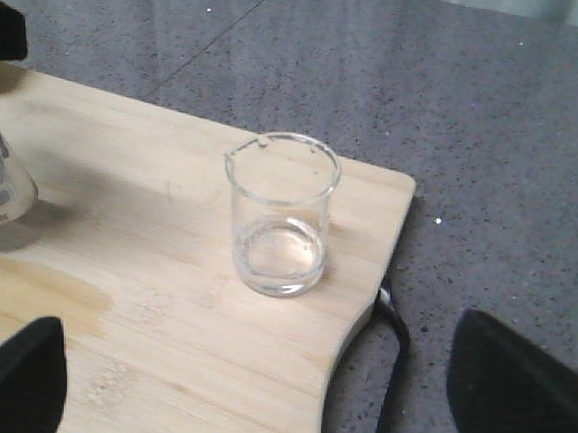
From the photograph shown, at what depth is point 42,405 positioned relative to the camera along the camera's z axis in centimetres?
10.0

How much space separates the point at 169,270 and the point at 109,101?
161mm

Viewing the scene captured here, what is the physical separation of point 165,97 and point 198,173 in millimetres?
118

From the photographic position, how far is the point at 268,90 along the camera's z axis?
0.433 metres

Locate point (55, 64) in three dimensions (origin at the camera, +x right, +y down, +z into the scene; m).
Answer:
(-0.186, -0.121, 0.443)

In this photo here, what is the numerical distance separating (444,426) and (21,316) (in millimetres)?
184

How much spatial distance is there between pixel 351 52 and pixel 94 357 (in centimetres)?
34.9

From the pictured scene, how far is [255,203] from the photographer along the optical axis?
0.739 feet

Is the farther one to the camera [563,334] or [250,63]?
[250,63]

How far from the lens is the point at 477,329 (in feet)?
0.344

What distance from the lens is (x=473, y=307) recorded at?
287mm

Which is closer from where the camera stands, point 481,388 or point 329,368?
point 481,388

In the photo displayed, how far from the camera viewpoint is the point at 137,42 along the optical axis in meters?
0.479

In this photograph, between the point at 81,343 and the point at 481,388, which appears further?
the point at 81,343

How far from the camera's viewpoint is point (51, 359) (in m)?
0.104

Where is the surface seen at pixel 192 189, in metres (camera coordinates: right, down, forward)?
(-0.054, -0.015, 0.314)

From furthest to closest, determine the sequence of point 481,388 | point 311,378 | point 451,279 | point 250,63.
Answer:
point 250,63 → point 451,279 → point 311,378 → point 481,388

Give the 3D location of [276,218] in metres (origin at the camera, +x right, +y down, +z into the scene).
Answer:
(-0.005, 0.001, 0.229)

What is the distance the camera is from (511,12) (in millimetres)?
566

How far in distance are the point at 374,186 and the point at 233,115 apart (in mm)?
132

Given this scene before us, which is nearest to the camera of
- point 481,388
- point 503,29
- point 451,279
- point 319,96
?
point 481,388

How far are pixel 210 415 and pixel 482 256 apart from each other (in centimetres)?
17.4

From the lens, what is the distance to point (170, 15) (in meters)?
0.523
